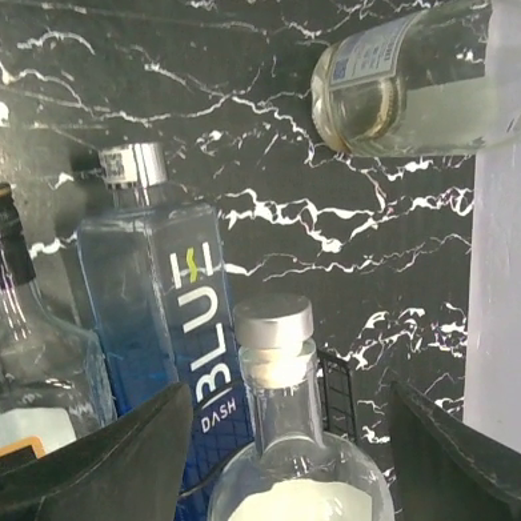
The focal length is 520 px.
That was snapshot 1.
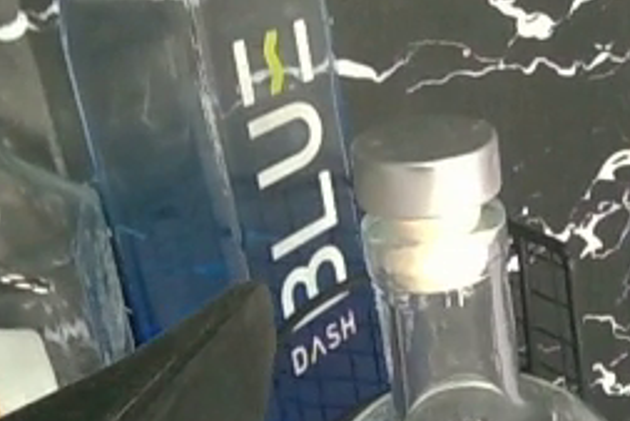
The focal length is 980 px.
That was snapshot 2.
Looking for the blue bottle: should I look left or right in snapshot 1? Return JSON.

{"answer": "left"}

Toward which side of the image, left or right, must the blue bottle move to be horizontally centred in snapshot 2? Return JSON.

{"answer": "right"}

